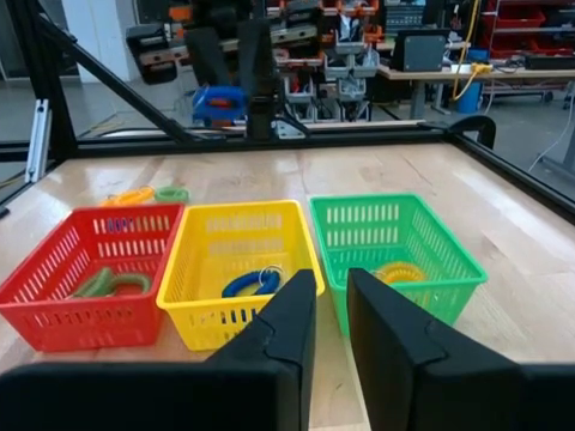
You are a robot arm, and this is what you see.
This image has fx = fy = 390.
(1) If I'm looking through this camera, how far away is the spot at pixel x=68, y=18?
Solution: 4.125 m
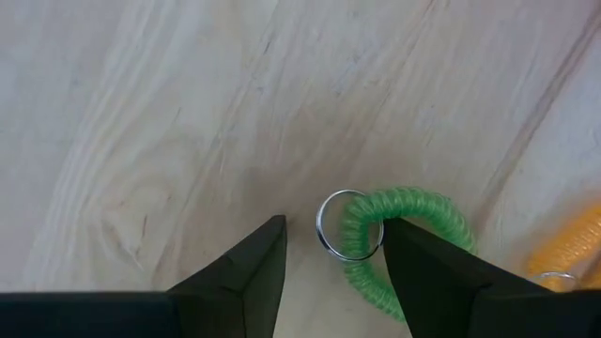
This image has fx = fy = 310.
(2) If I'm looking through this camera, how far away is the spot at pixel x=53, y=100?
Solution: 0.109 m
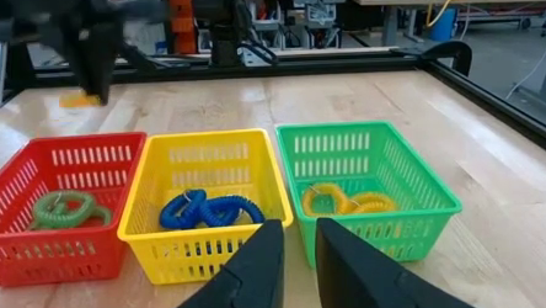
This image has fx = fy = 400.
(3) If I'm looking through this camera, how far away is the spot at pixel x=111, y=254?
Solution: 0.265 m
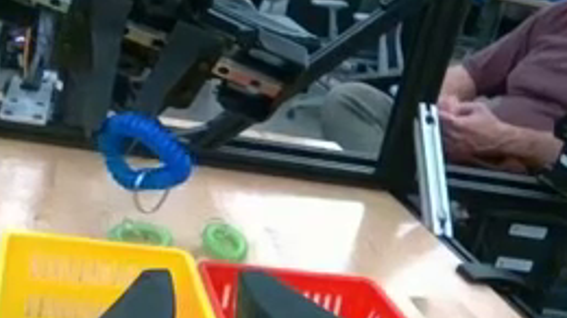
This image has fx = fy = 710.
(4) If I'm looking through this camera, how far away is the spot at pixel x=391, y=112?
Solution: 0.820 m
